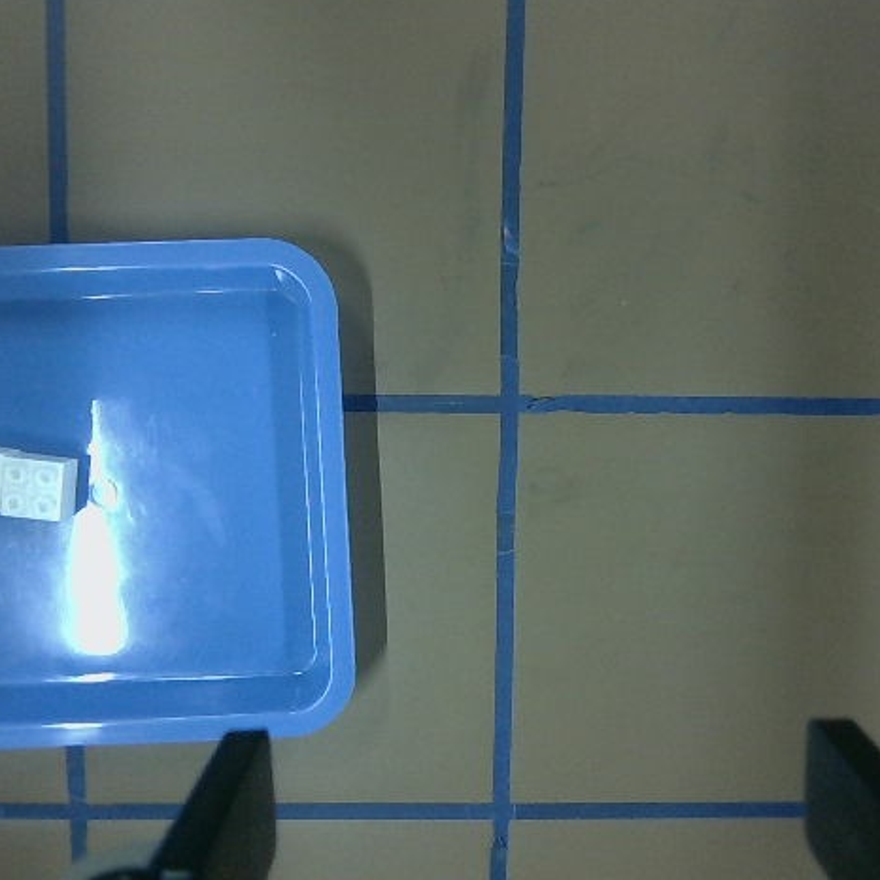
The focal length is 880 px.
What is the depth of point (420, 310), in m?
0.49
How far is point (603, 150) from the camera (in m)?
0.48
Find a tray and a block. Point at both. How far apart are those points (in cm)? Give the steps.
Tray: at (176, 610), depth ≈ 49.9 cm
Block: at (38, 482), depth ≈ 47.1 cm
Offset in the image plane ≈ 9.9 cm
Depth offset = 49.9 - 47.1 = 2.8 cm
Total distance = √(offset in the image plane² + depth offset²) = √(9.9² + 2.8²) = 10.3 cm
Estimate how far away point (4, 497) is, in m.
0.47
